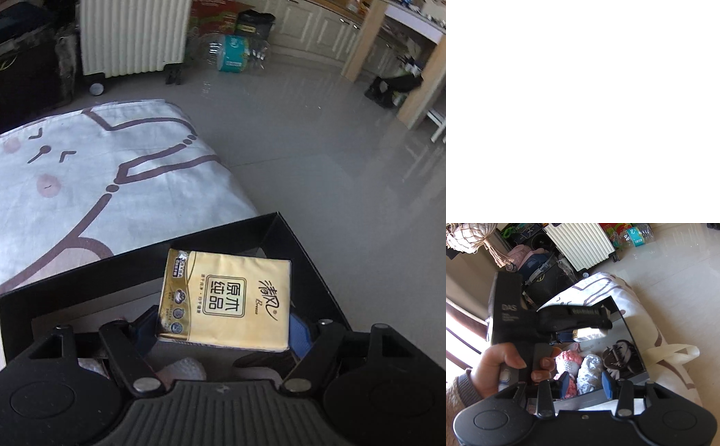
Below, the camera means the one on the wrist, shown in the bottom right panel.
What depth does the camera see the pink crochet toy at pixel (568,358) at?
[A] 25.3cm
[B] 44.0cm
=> [A] 25.3cm
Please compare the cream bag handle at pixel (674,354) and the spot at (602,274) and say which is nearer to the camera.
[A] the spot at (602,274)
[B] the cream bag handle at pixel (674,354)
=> [B] the cream bag handle at pixel (674,354)
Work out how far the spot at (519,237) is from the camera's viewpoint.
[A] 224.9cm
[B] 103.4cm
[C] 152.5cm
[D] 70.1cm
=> [B] 103.4cm
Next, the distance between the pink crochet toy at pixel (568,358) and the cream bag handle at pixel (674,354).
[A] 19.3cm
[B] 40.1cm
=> [A] 19.3cm
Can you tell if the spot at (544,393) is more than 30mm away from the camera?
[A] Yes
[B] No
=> [A] Yes
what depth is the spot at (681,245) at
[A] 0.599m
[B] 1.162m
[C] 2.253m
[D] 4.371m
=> [A] 0.599m
